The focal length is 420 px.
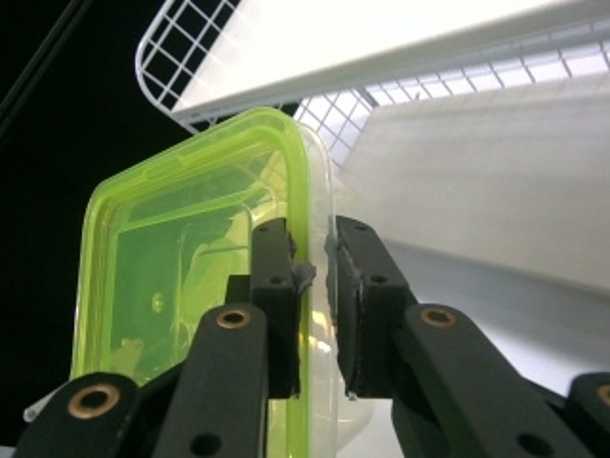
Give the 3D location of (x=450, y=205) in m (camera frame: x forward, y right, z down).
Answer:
(0.336, 0.114, -0.019)

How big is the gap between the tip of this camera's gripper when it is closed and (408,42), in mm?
80

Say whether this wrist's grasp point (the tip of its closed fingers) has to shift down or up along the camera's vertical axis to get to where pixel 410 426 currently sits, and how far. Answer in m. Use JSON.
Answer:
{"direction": "down", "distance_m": 0.026}

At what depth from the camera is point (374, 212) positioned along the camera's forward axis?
39.3 cm

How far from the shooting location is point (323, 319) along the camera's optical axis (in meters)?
0.09

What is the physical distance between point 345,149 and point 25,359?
1.10 metres

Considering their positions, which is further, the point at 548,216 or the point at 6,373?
the point at 6,373

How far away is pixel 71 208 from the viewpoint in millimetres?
1079

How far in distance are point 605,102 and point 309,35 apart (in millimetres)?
212

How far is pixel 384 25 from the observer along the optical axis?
0.517 ft

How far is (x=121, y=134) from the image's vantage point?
1.11 m

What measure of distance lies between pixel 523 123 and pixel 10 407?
53.81 inches

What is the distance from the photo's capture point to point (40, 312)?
1081 mm

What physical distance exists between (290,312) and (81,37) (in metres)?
1.20

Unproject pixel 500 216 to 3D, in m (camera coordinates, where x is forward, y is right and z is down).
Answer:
(0.301, 0.136, -0.009)

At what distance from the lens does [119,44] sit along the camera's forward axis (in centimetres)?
106.2

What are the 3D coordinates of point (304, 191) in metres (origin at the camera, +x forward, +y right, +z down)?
(0.104, 0.000, -0.009)

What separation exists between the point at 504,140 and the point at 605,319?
5.86 inches

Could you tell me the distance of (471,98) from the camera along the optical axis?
37.6 centimetres

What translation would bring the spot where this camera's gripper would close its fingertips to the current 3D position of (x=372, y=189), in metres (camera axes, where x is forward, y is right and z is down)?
(0.298, 0.065, -0.045)

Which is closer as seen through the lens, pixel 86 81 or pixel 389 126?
pixel 389 126

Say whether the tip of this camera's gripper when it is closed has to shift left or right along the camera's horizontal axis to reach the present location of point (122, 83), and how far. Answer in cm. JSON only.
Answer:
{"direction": "left", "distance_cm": 49.6}

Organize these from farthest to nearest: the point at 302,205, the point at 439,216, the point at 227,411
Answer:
the point at 439,216
the point at 302,205
the point at 227,411

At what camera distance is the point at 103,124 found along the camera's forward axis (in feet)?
3.55

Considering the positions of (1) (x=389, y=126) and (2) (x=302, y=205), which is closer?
(2) (x=302, y=205)

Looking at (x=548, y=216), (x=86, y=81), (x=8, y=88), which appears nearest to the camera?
(x=548, y=216)

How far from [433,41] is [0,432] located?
1.44m
